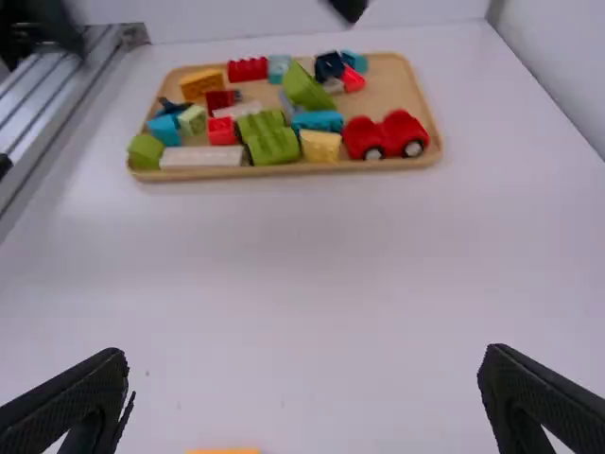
Q: Determine whether point (x=320, y=311) or point (x=490, y=144) is closer to the camera. Answer in JSON.
A: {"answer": "point (x=320, y=311)"}
Q: Which is the closer of the two, point (x=207, y=355) or point (x=332, y=199)? Answer in JSON.
A: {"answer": "point (x=207, y=355)"}
Q: please estimate depth for point (x=489, y=246)
[cm] Answer in JSON.
A: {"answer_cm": 35.1}
Q: Distance from camera to point (x=515, y=114): does it exceed 100 cm? Answer in JSON.
A: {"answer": false}
Q: distance from camera to point (x=123, y=227)? [cm] Answer in JSON.
A: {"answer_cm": 39.6}
